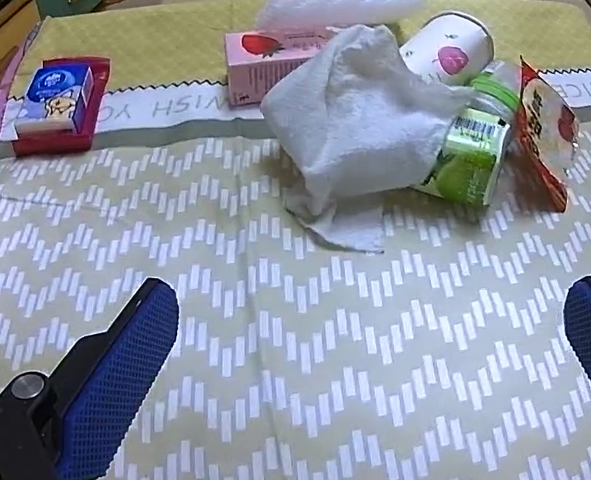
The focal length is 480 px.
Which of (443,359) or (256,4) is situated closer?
(443,359)

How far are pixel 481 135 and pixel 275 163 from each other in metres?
0.14

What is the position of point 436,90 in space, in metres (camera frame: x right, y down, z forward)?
(0.087, -0.092, 0.274)

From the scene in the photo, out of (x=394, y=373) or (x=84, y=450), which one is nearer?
(x=84, y=450)

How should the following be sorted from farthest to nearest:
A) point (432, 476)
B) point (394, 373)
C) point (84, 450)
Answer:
1. point (394, 373)
2. point (432, 476)
3. point (84, 450)

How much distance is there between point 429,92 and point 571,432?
8.56 inches

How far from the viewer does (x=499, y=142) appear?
0.843 feet

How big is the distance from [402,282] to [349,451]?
102 millimetres

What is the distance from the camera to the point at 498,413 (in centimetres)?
21.8

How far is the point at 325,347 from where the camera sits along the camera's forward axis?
248 millimetres

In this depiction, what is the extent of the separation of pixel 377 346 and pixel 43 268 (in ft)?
0.70

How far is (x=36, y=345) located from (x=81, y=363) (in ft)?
0.67

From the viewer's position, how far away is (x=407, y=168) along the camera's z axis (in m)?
0.27

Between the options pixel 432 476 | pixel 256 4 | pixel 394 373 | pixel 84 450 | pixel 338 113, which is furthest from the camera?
pixel 256 4

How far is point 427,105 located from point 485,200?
6.9 centimetres

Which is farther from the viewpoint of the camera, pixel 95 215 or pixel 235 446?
pixel 95 215

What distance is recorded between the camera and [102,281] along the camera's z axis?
0.902ft

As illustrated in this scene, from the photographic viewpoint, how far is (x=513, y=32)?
40.7 centimetres

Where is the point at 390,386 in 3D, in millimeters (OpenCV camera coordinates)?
(46, 76, 232)

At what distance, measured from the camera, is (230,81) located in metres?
0.35

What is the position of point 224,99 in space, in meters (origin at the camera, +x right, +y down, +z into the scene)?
(-0.059, -0.111, 0.368)

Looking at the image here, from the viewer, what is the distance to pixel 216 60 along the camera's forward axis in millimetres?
393

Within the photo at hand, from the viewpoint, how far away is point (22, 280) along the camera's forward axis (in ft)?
0.90
